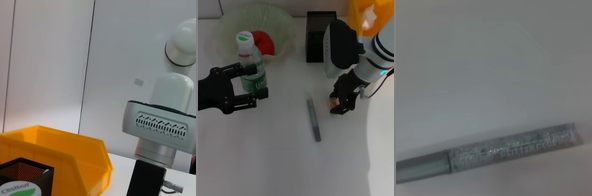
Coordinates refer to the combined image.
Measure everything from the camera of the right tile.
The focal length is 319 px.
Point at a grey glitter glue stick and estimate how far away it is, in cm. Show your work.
Position in the image: (487, 152)
Endpoints: (482, 141), (488, 164)
Size in the image = √((488 − 482)² + (164 − 141)²) = 24 px
Actual size ≈ 1.3 cm
Distance = focal length × actual size ÷ size in the image = 319 × 1.3 ÷ 24 = 17.3 cm
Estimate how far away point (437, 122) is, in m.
0.195
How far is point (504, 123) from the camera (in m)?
0.198
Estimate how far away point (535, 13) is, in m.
0.223
